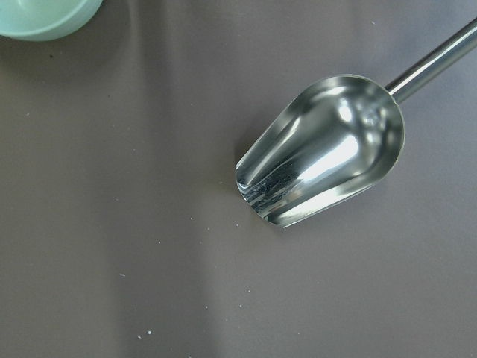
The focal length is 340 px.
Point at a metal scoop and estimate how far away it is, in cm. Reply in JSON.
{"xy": [320, 149], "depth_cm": 30.0}
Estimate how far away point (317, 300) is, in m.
0.325
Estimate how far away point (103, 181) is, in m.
0.324
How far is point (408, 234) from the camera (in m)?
0.322
